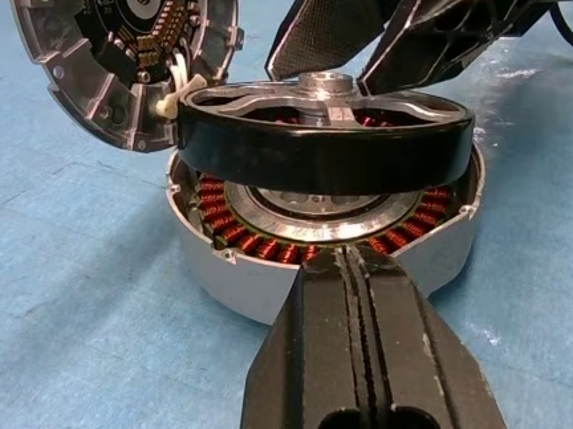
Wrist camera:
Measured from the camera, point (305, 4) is 17.0cm away.
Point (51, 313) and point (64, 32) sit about 8.4cm from each other.
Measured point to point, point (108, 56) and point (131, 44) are 1.1cm apart.
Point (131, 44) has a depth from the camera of 14.7cm.
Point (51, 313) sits 15.9cm from the camera.
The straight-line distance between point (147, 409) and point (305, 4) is 13.0cm.
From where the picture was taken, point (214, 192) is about 15.0cm away.
